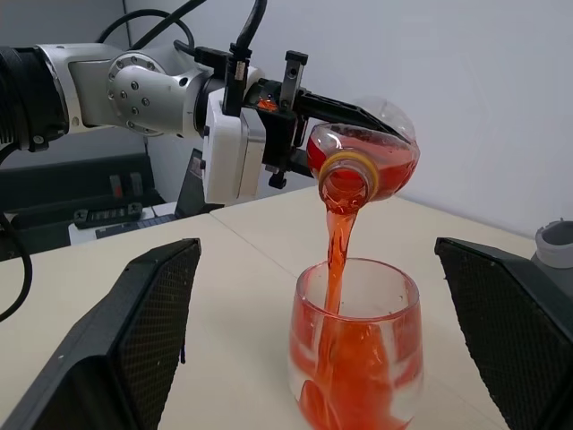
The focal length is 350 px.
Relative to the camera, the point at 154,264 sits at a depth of 0.07 m.
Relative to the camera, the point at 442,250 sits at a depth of 0.10 m.
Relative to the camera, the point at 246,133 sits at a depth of 0.19 m.
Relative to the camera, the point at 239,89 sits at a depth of 0.19 m.
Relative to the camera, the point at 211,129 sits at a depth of 0.19 m.
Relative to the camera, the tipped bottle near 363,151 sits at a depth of 0.19 m.
